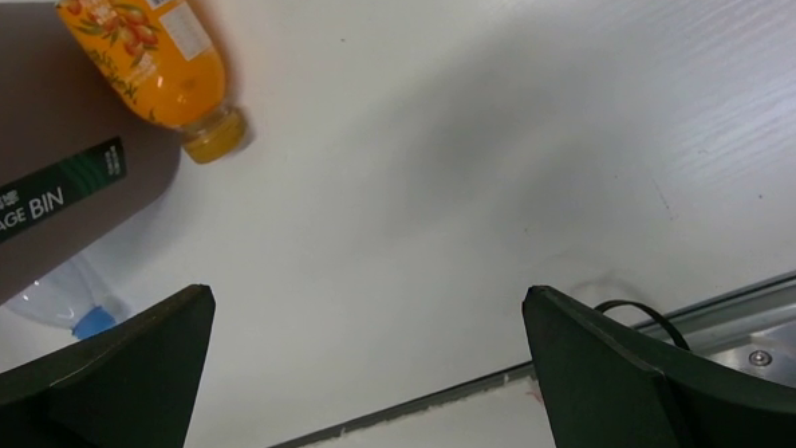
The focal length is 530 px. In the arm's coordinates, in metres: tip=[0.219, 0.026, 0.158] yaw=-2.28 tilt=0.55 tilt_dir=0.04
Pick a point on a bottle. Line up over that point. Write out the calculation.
Bottle: at (130, 16)
Spot straight below the gripper: (491, 125)
Offset right in the image ≈ -0.181 m
Offset up in the image ≈ 0.058 m
Image right, in the arm's axes = (cos(yaw), sin(yaw)) = (cos(-2.28), sin(-2.28)) = (-0.651, -0.759)
Image up, in the arm's axes = (-sin(yaw), cos(yaw)) = (0.759, -0.651)
Move = offset right · image right + offset up · image up = -0.181 · (-0.651, -0.759) + 0.058 · (0.759, -0.651) = (0.162, 0.100) m
New position = tip + move = (0.219, 0.026) + (0.162, 0.100) = (0.381, 0.126) m
Length of the move = √(0.162² + 0.100²) = 0.190 m
Already lined up (within 0.02 m)? 0.190 ≥ 0.02, so no
